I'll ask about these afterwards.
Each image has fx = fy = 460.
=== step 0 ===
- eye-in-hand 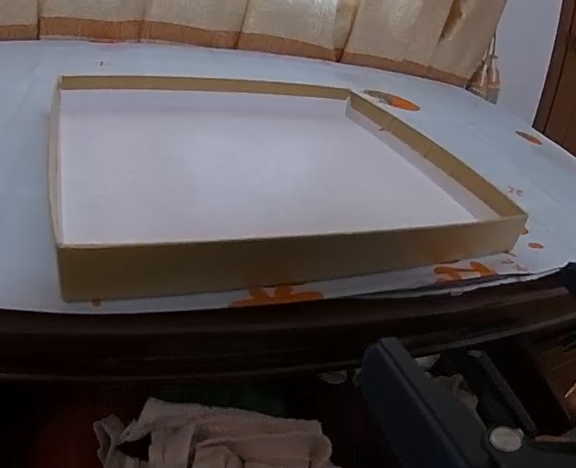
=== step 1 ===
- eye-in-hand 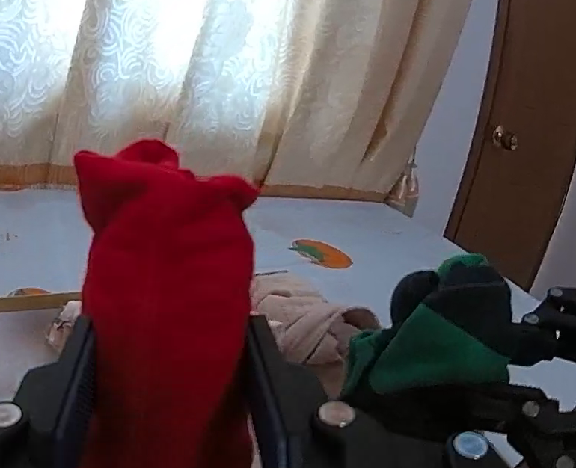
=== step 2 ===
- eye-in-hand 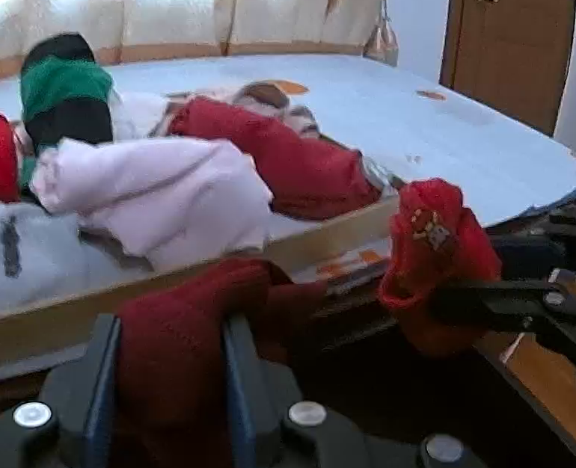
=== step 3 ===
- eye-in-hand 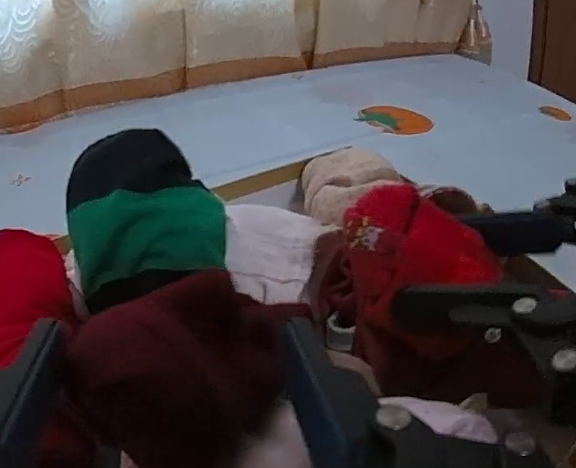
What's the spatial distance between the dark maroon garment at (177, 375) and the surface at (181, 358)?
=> about 0.5 cm
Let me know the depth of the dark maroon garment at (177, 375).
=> about 10.8 cm
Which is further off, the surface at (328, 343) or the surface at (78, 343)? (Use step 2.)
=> the surface at (328, 343)
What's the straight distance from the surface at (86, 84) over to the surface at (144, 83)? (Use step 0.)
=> about 5.1 cm
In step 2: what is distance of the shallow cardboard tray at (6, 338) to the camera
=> about 17.7 cm
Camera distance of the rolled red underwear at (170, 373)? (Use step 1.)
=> about 9.5 cm
